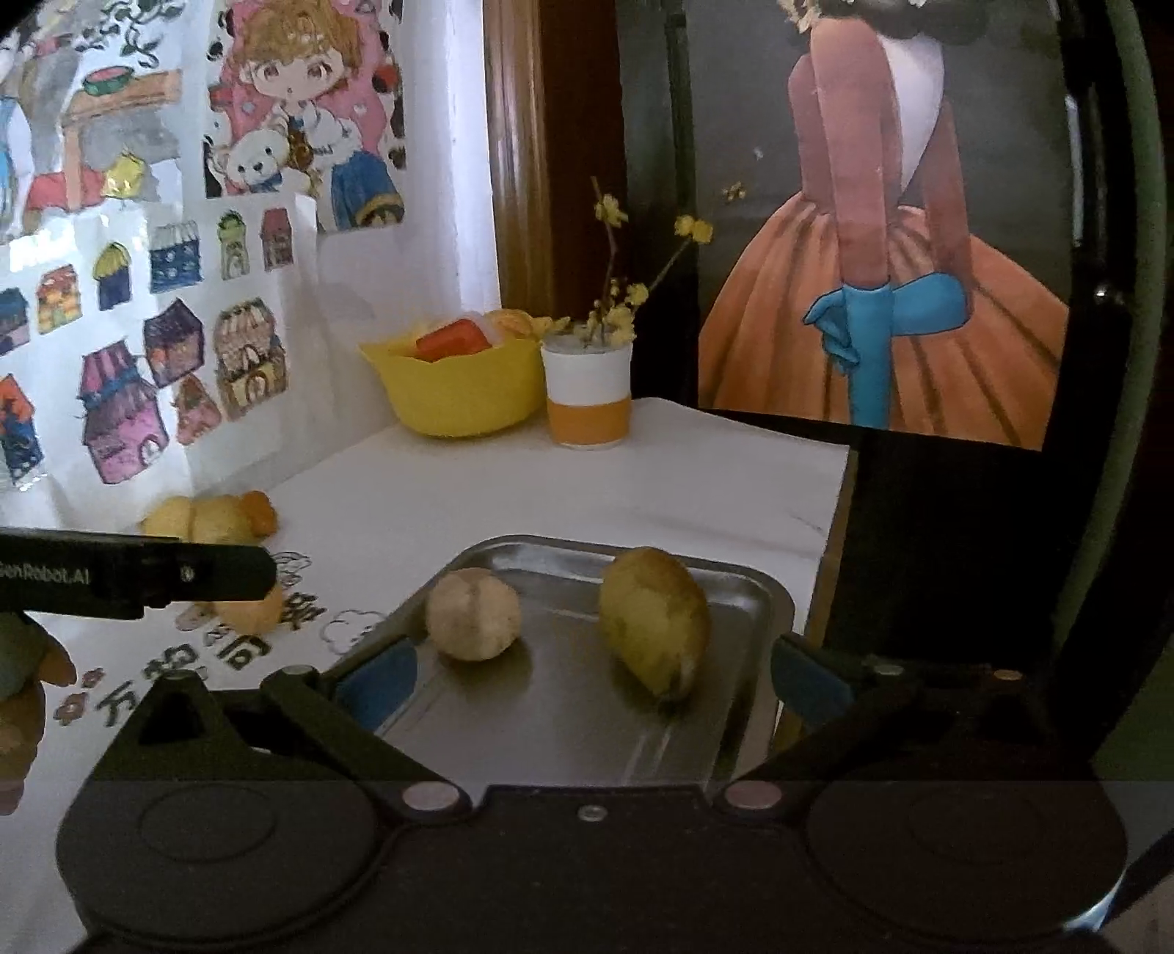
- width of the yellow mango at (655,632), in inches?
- 2.5 in.
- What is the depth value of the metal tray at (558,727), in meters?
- 0.232 m.
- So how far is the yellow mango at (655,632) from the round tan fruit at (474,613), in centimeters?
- 8.8 cm.
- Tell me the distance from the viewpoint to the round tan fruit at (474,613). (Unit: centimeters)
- 25.7 cm.
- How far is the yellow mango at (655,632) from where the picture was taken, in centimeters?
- 23.1 cm.
